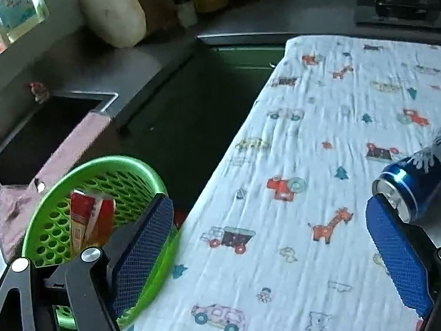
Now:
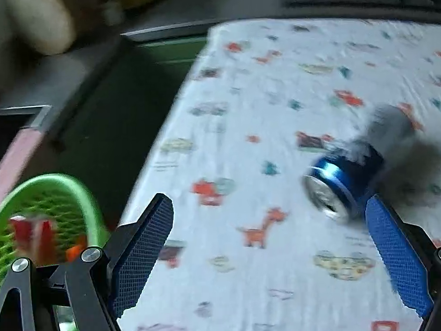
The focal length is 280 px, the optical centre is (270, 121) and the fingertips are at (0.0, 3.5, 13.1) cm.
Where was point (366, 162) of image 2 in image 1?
[430, 171]
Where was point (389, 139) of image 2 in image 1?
out of view
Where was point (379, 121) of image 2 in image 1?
out of view
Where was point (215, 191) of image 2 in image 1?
[289, 189]
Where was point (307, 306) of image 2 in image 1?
[362, 300]
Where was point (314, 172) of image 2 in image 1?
[385, 176]
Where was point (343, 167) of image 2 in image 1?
[410, 173]
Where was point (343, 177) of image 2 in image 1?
[410, 182]
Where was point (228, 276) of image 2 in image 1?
[292, 266]
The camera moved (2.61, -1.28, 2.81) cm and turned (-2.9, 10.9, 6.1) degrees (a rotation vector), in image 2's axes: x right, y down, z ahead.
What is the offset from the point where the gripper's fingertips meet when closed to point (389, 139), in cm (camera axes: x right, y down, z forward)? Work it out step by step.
Match in image 1: out of view, so can't triangulate
Depth by eye: about 22.0 cm
Right of the camera: about 10.1 cm
Down from the camera: about 1.5 cm
From the fingertips = (right, down, depth) - fingertips = (10.1, 1.5, 22.0) - (0.0, 3.5, 13.1) = (10.1, -2.0, 8.9) cm
Between the fingers? no
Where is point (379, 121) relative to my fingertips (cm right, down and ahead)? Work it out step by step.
Match in image 1: out of view, so can't triangulate
Depth by eye: about 23.0 cm
Right of the camera: about 9.5 cm
Down from the camera: about 0.0 cm
From the fingertips = (right, down, depth) - fingertips = (9.5, 0.0, 23.0) - (0.0, 3.5, 13.1) = (9.5, -3.5, 9.9) cm
Between the fingers? no
